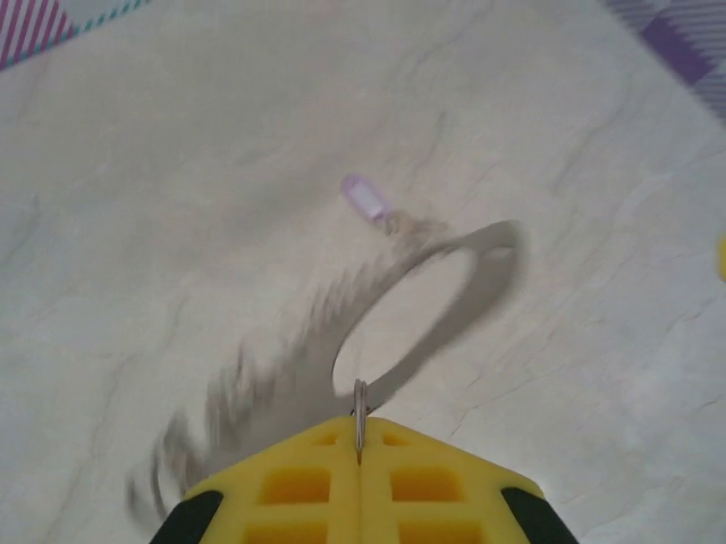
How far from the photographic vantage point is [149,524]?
0.30m

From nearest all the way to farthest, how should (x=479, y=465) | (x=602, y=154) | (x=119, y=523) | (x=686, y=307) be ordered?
(x=479, y=465), (x=119, y=523), (x=686, y=307), (x=602, y=154)

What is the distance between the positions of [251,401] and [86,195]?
8.28 inches

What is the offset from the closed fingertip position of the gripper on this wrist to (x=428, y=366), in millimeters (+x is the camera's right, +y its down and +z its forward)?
(55, 38, 257)

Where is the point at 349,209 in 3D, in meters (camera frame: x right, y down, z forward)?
(-0.006, -0.054, 0.376)

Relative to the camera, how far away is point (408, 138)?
1.315 feet

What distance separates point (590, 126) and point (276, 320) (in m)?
0.35

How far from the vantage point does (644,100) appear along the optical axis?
0.45 meters

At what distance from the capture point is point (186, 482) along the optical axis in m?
0.31

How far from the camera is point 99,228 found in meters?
0.35

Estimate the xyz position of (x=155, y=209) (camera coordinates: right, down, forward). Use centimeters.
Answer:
(-16.1, -5.2, 35.6)

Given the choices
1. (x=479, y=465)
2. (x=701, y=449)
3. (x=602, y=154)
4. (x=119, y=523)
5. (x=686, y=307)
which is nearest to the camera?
(x=479, y=465)

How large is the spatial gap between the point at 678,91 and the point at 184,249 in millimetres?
510

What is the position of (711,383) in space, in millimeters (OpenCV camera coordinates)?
(302, 94, 375)

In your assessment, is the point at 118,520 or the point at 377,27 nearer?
the point at 118,520

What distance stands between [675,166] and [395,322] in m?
0.32

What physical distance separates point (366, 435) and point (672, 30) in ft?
2.08

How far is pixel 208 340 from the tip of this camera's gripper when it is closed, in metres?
0.27

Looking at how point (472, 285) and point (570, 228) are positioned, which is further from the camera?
point (570, 228)

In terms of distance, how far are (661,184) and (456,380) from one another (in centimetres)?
28.3

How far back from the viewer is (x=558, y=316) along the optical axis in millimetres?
373

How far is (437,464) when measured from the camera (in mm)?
71

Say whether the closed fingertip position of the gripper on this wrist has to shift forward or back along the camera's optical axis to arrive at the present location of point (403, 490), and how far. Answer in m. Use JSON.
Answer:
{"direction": "back", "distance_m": 0.020}

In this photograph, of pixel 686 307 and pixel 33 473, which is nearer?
pixel 33 473

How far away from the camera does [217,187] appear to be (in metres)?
0.37

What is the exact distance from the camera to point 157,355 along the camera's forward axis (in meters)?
0.33

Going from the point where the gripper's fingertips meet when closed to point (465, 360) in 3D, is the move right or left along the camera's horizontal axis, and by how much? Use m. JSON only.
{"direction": "right", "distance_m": 0.086}
